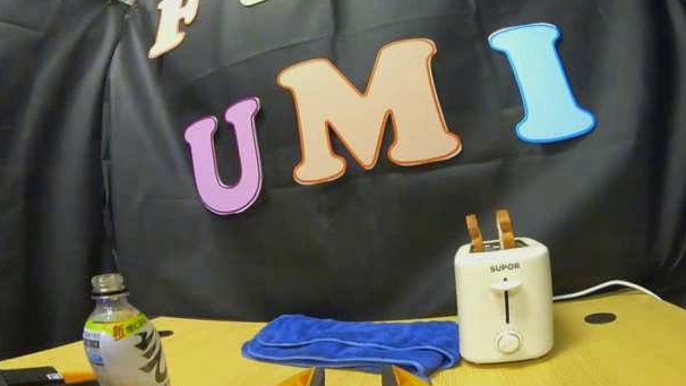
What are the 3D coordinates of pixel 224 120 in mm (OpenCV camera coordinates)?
(-325, -228, 946)

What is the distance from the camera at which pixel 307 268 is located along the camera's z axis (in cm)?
81.5

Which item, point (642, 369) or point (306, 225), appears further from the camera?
point (306, 225)

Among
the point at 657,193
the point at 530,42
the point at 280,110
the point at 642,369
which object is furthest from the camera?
the point at 280,110

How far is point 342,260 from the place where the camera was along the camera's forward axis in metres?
0.795

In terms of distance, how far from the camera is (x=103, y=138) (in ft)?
3.510

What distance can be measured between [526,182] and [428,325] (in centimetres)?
37.6

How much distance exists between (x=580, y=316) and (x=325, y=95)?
2.478 feet

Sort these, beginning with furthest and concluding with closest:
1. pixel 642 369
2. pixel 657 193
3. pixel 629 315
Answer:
pixel 657 193
pixel 629 315
pixel 642 369

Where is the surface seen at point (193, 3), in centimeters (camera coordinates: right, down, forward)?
(-58.5, -83.8, 115.1)

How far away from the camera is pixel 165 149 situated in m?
0.995

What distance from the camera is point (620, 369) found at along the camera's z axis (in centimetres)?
27.5

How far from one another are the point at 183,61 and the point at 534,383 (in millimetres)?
1297

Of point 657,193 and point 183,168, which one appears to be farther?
point 183,168

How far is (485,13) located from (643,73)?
424 millimetres

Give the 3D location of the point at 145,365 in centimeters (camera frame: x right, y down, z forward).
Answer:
(-14.2, 13.4, 20.3)

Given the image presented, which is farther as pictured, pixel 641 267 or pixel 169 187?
pixel 169 187

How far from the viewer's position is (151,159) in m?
0.997

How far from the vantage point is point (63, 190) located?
2.958 feet

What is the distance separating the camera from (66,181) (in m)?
0.915

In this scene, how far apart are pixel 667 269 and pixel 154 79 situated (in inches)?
60.44

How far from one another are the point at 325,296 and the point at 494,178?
475 millimetres

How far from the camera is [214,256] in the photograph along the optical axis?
886 millimetres
